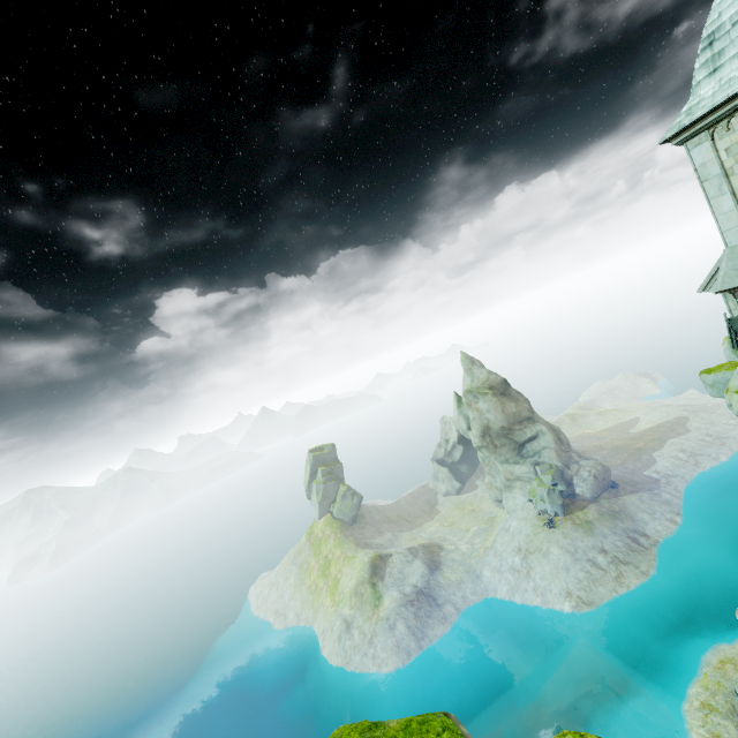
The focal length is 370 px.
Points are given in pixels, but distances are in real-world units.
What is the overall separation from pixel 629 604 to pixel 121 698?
102 m

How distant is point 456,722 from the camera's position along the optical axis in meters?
2.42

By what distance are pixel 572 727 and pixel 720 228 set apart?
5024 centimetres

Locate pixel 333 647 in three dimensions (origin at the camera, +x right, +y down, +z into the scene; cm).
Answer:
(-531, 4207, 5575)

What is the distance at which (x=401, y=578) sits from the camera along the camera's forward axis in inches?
2375

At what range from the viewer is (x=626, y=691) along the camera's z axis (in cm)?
3919

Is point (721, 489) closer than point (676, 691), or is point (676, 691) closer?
point (676, 691)

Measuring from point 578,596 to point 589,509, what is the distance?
13596 mm

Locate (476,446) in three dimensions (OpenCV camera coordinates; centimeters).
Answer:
(1987, 1434, 6800)

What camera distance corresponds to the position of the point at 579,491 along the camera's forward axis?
58438 millimetres

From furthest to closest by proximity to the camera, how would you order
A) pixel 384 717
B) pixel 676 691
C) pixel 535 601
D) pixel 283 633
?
pixel 283 633, pixel 535 601, pixel 384 717, pixel 676 691

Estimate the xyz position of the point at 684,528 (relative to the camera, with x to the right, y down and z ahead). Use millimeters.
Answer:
(45085, 22831, 52750)

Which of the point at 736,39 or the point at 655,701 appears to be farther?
the point at 655,701

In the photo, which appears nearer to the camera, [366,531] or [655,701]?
[655,701]

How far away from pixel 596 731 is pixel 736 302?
44285 mm

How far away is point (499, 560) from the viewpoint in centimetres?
5691

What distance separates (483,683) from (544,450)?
115 feet

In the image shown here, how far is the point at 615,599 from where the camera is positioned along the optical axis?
46281 millimetres

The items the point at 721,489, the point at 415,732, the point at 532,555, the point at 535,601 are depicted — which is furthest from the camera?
the point at 721,489

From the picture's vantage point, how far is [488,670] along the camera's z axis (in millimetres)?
46312

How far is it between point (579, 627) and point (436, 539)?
2870 centimetres

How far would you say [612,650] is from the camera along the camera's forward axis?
4250cm

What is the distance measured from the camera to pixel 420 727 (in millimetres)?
2283
